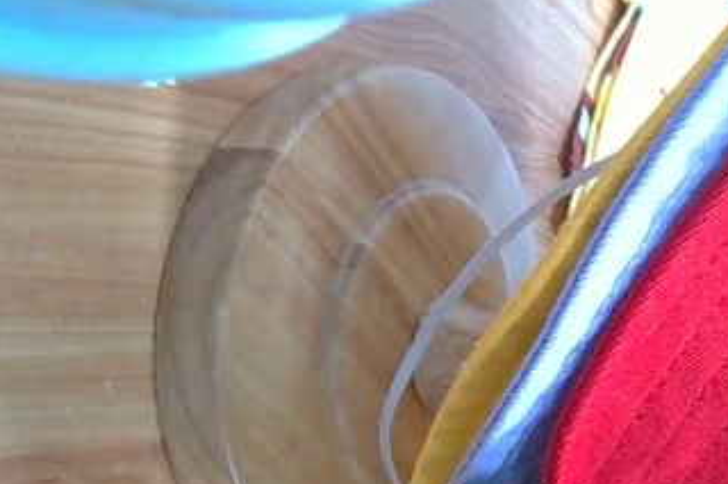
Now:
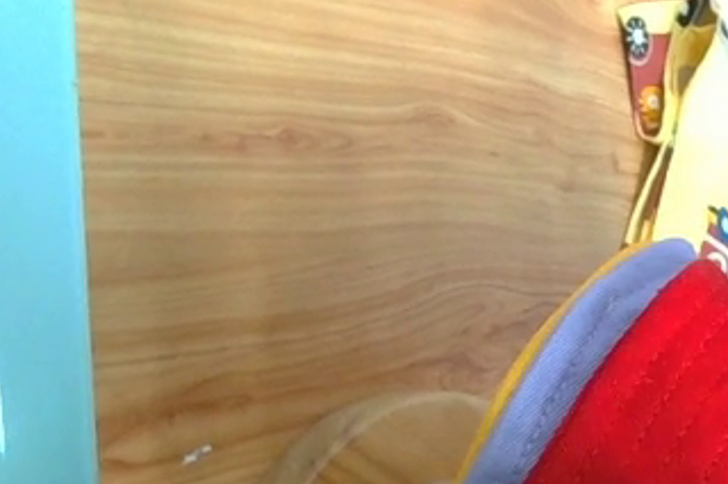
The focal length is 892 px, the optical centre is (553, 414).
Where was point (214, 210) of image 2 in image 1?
out of view
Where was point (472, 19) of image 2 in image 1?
out of view
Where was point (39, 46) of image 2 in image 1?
out of view
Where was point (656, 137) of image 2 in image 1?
out of view
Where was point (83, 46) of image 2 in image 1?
out of view
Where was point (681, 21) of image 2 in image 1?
out of view
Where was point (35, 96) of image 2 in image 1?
out of view
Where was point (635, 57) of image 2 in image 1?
out of view
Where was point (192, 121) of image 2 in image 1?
out of view
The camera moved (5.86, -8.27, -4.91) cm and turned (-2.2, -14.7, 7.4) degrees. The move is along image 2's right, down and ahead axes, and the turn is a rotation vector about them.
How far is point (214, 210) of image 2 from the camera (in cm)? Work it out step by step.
Same point in image 1: out of view, so can't triangulate
Depth by eye ≈ 25.5 cm
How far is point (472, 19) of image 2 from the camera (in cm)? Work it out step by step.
Same point in image 1: out of view, so can't triangulate
Depth by eye ≈ 33.2 cm
